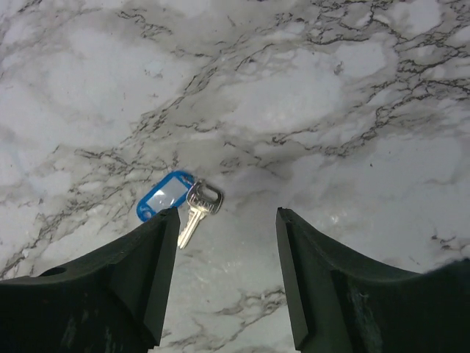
Tool tip moves 8.7 cm along its heading. Still short of the blue tag afterwards?
A) Yes
B) No
B)
What is the projected distance from the fingertips to the metal key along the approach direction? In cm, please.
4 cm
From the jaws, how far left or right is the metal key? In cm, please.
left: 2 cm
Whether the blue tag is to the gripper's right.
A) Yes
B) No
B)
